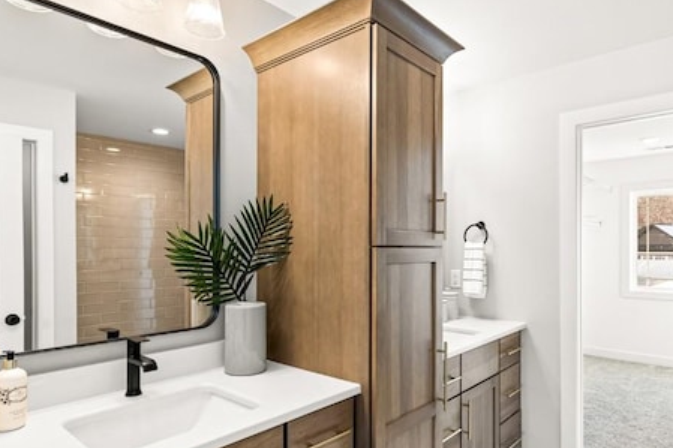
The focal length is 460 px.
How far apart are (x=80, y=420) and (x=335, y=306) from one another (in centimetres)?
81

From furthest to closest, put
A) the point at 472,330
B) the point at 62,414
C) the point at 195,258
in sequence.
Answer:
the point at 472,330 > the point at 195,258 > the point at 62,414

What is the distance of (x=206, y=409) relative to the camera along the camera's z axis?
58.9 inches

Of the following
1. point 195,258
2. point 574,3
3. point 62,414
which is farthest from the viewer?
point 574,3

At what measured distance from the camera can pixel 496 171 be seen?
2947 millimetres

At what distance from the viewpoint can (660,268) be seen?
5.24 meters

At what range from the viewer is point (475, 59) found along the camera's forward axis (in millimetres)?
2674

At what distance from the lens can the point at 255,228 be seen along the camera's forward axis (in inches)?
67.9

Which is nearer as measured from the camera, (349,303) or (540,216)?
(349,303)

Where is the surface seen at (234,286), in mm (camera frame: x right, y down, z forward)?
(-377, 239, 1723)

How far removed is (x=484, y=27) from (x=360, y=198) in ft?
4.52

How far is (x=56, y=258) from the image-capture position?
1463 millimetres

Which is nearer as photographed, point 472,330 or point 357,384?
point 357,384

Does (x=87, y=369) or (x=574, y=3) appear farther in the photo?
(x=574, y=3)

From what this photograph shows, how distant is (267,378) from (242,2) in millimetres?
1542

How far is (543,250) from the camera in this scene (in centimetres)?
269

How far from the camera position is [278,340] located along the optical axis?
181 centimetres

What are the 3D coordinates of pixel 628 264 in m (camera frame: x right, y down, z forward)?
(3.60, 0.50, 5.36)

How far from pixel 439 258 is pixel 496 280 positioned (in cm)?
128

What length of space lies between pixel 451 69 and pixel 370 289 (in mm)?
1870

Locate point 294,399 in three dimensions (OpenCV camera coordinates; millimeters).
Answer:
(-125, 534, 1365)

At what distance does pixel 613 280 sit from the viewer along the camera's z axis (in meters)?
5.47

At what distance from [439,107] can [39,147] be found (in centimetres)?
139
